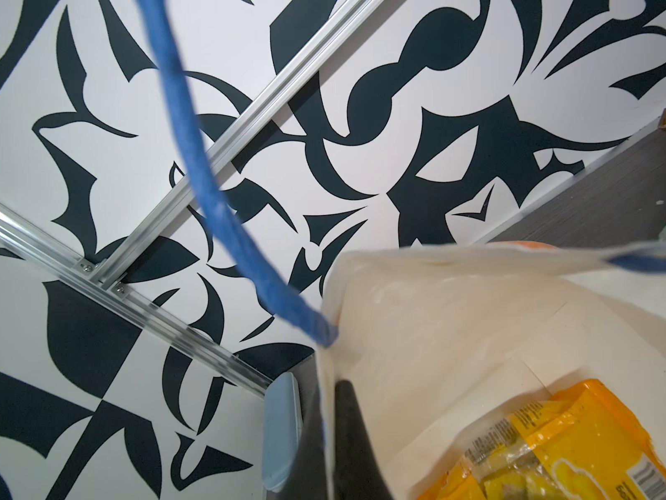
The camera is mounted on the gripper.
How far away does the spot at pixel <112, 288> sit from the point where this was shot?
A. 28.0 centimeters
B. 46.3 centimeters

B

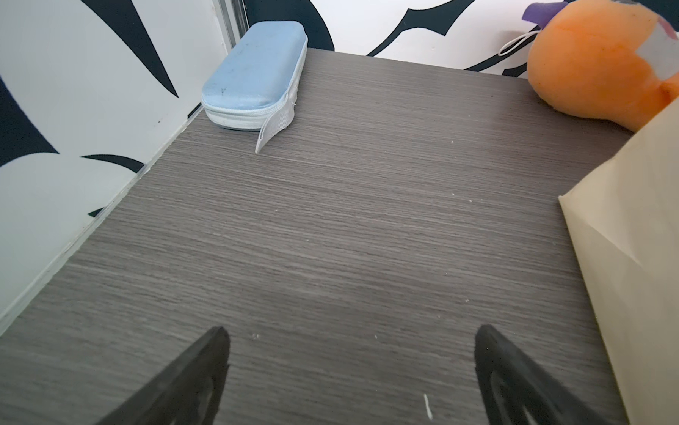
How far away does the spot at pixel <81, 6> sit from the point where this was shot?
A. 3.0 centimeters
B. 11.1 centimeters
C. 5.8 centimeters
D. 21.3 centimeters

D

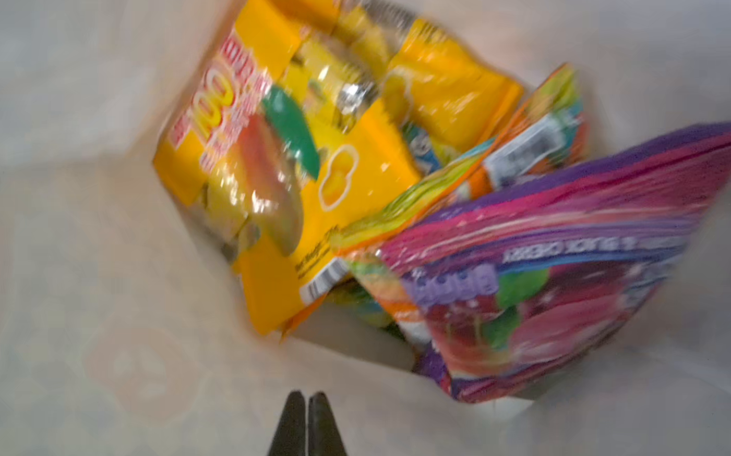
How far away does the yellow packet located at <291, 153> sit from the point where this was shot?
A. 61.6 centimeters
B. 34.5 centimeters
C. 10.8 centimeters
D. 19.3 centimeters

D

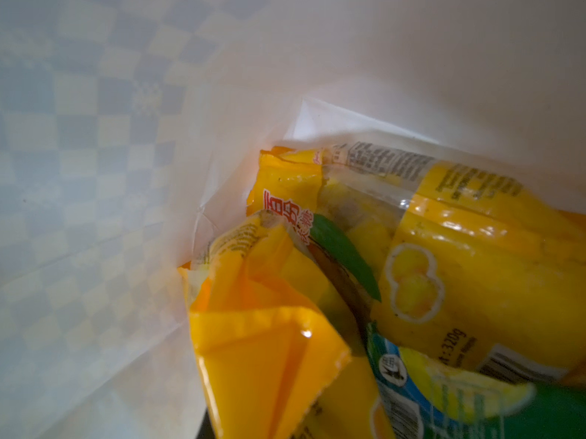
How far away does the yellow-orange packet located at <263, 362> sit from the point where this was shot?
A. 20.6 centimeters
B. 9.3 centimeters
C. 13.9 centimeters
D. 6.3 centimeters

D

